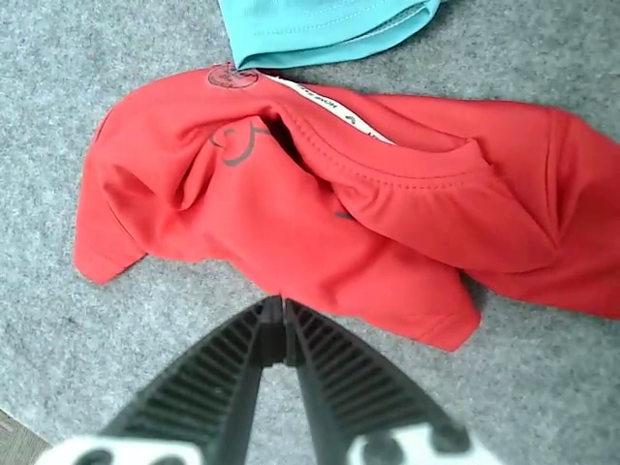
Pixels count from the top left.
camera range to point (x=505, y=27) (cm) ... 21.3
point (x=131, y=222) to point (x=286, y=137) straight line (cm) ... 10.3
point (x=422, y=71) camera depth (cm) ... 22.2
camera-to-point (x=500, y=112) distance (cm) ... 20.1
